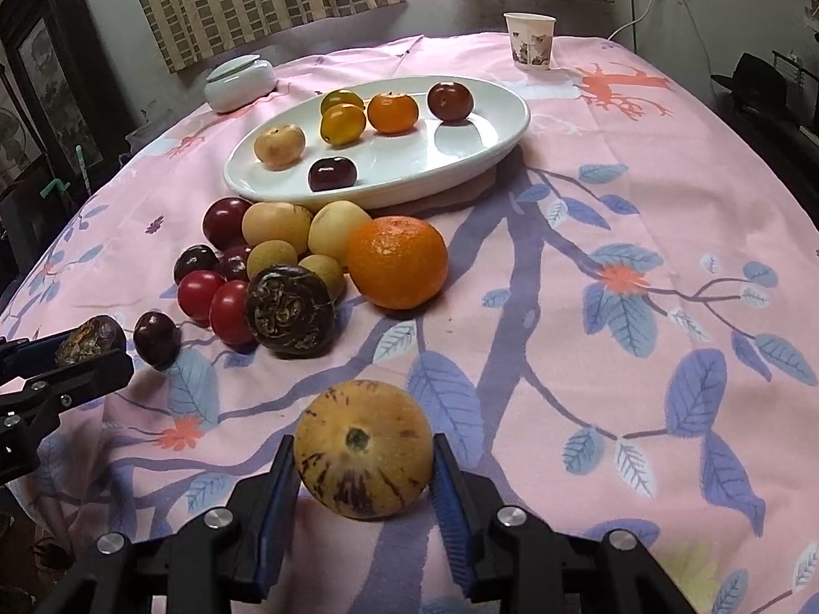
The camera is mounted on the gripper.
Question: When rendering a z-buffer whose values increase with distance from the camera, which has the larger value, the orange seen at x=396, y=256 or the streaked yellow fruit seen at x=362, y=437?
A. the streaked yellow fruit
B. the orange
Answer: B

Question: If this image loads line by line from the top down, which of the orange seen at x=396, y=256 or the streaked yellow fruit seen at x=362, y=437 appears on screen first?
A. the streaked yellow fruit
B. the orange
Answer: B

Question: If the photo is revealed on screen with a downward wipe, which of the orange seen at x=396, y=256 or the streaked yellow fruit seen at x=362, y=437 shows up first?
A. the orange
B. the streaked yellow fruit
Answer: A

